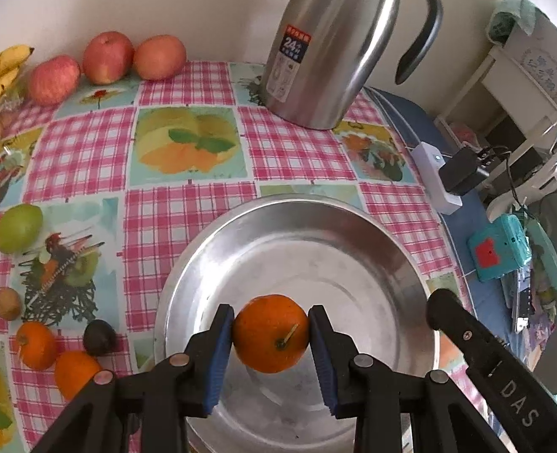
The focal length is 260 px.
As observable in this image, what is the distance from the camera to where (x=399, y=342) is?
8.32 inches

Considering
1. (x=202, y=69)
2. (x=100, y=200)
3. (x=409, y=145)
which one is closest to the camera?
(x=100, y=200)

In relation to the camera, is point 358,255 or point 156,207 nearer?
point 156,207

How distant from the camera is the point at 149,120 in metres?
0.248

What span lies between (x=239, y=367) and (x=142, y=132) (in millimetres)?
246

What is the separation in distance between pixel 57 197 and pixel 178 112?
165 millimetres

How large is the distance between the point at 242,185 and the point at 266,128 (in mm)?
94

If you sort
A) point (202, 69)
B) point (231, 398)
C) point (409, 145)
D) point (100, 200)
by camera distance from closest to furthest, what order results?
point (231, 398), point (100, 200), point (202, 69), point (409, 145)

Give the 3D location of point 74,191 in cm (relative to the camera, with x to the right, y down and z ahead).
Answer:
(-19.2, -3.7, 18.8)

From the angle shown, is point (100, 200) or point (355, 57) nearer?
point (100, 200)

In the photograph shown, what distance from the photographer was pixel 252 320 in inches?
4.22

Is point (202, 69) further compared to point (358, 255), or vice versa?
point (202, 69)

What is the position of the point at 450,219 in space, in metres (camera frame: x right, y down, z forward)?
(0.265, -0.014, 0.335)

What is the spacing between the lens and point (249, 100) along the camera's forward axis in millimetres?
318

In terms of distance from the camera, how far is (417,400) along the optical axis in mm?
62

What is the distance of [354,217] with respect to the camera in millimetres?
227

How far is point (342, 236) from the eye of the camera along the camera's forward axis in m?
0.236

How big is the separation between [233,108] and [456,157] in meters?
0.309

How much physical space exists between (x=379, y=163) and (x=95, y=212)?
0.338 m

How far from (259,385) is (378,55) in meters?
0.357

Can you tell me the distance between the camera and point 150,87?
28.0 cm

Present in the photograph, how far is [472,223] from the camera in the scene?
14.12 inches

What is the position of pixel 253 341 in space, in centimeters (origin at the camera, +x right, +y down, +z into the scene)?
(-1.1, 5.0, 10.4)
